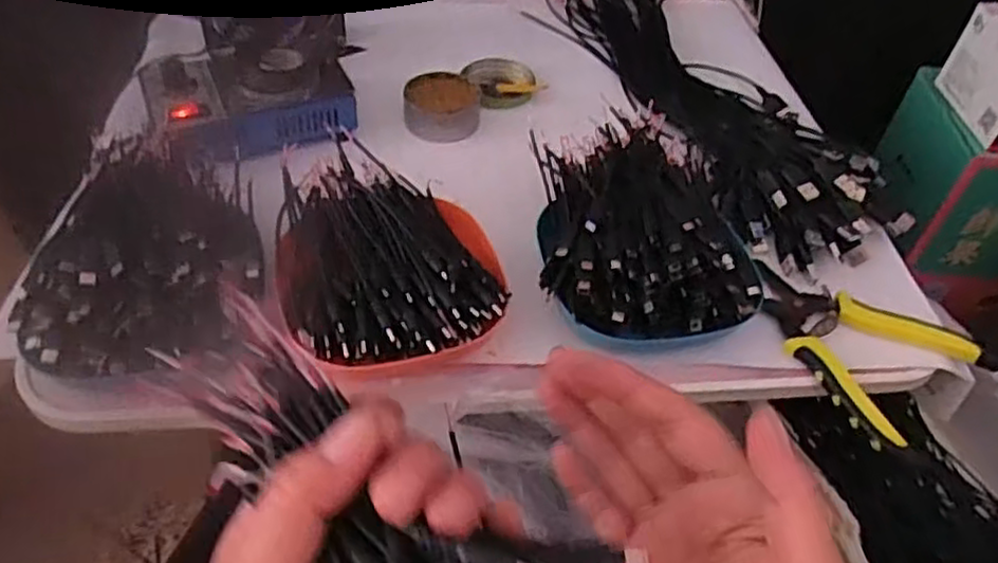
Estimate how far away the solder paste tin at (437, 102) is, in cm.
63.8
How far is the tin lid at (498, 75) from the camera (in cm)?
67.7
